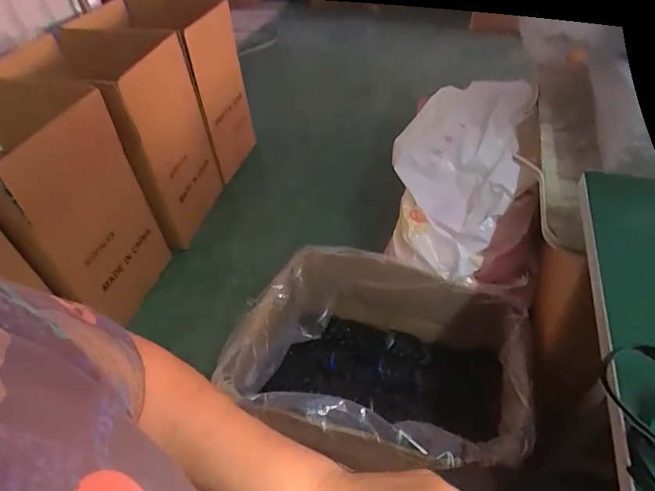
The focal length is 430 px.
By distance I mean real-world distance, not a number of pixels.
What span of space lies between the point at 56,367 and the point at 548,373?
871mm

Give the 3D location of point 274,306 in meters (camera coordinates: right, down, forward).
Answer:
(-0.105, 0.121, 0.866)

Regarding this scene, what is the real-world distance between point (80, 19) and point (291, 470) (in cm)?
249.9

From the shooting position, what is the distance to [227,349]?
0.79 metres

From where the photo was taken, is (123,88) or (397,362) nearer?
(397,362)

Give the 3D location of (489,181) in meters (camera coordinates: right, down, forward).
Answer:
(0.334, -0.131, 0.895)

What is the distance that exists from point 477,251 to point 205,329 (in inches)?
39.93

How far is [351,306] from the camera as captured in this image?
107.3cm

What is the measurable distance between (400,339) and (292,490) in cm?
79.8

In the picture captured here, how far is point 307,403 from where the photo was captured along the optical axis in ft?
2.31

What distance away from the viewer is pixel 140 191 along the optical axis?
4.544 feet

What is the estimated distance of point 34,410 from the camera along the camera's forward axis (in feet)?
0.54

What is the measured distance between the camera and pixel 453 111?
3.194 feet

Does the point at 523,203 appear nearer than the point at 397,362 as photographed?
Yes

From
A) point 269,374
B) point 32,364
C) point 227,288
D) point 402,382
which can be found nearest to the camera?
point 32,364

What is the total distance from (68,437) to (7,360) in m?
0.04

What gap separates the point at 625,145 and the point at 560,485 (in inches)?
31.64

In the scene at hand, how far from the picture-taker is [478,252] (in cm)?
91.0

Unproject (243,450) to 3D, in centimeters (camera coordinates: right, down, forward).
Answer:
(-5.8, 14.2, 30.1)

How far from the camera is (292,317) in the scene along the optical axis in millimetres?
936

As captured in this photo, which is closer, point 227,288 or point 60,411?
point 60,411

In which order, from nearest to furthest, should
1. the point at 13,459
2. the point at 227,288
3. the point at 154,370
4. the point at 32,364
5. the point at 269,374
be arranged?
the point at 13,459 < the point at 32,364 < the point at 154,370 < the point at 269,374 < the point at 227,288

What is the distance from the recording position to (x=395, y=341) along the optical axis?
3.389ft
